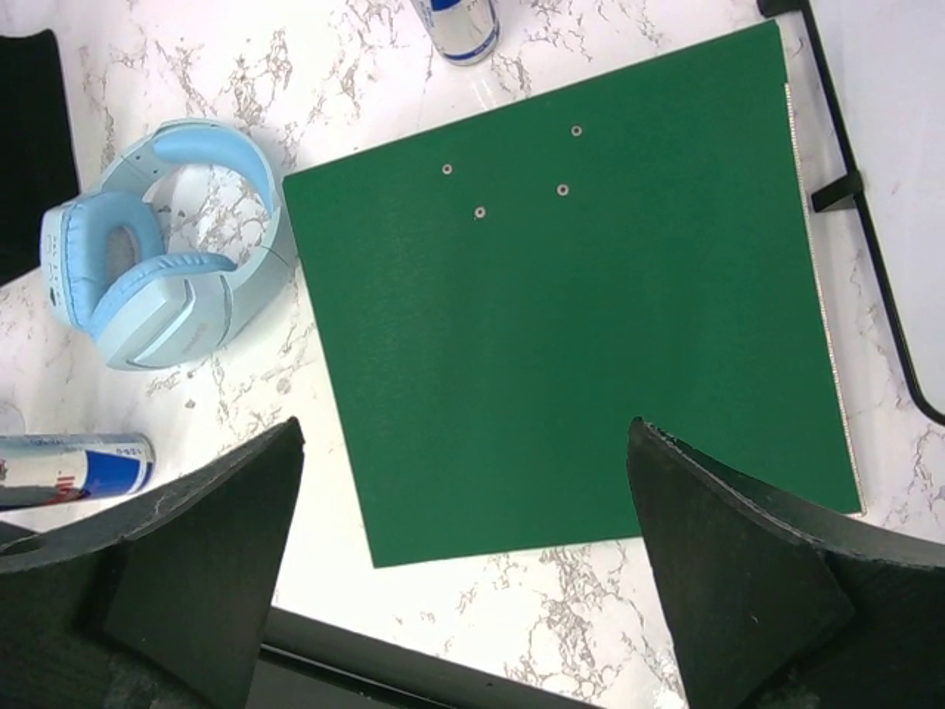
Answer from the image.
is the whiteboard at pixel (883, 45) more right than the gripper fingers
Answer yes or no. Yes.
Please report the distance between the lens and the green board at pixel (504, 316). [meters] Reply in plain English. Its depth is about 0.370 m.
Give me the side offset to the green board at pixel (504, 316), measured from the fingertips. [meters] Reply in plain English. About 0.025 m right, I think.
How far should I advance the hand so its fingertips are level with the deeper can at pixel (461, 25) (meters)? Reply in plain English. About 0.365 m along the axis.
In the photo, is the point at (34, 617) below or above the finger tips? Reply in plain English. In the photo, the point at (34, 617) is below the finger tips.
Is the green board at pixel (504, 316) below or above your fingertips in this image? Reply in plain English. The green board at pixel (504, 316) appears above the fingertips in the image.
